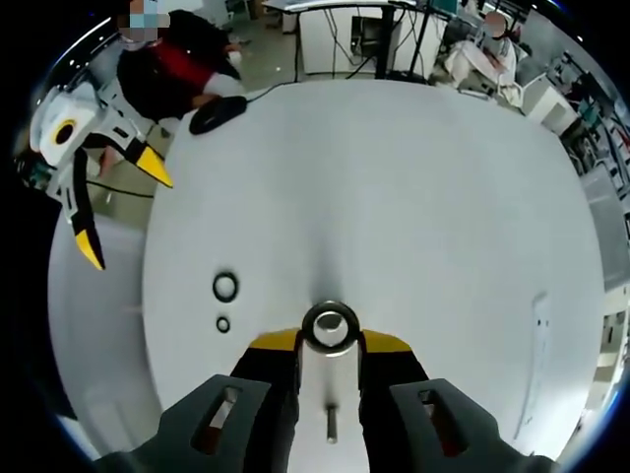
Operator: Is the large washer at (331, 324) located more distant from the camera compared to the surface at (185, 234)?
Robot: no
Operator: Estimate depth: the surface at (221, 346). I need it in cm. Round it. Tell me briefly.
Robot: Its depth is about 19 centimeters.
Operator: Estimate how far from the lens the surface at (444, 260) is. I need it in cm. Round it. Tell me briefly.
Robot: The surface at (444, 260) sits about 21 centimeters away.
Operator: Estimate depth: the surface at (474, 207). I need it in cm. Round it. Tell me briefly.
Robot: Close to 22 centimeters.
